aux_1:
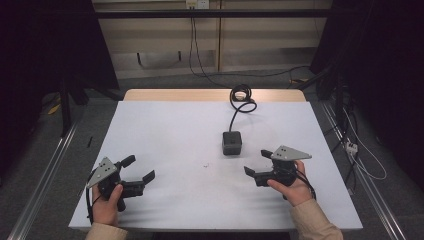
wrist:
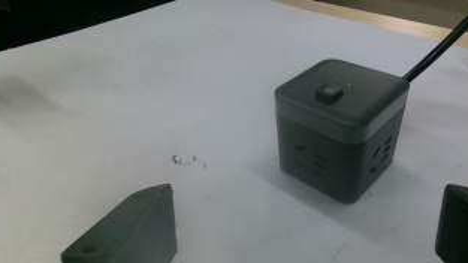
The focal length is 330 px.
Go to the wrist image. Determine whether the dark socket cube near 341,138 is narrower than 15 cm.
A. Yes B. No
A

